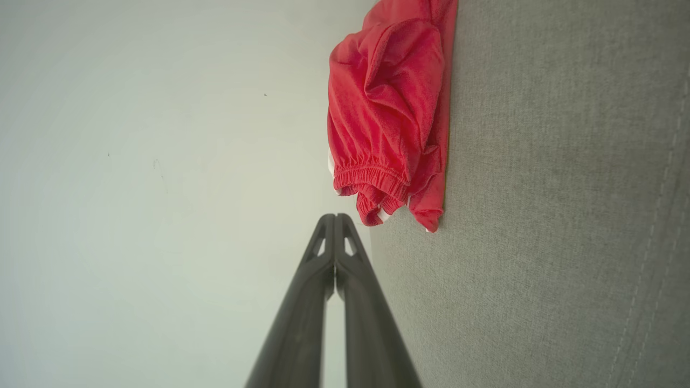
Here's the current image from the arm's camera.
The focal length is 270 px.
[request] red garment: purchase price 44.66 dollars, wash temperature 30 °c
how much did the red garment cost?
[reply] 44.66 dollars
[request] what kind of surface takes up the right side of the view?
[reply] it's a grey woven fabric surface with visible stitching, like upholstery.
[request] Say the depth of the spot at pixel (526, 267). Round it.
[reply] 15 cm
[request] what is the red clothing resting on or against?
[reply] it's on the grey fabric surface, next to the plain pale area.
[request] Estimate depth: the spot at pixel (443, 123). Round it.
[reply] 18 cm
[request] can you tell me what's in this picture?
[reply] a gripper's two dark jaws point toward a crumpled red piece of clothing with gathered elastic, lying on a grey fabric surface beside a plain pale area.
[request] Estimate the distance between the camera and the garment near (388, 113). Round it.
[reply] 18 cm
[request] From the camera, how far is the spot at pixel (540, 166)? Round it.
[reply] 13 cm
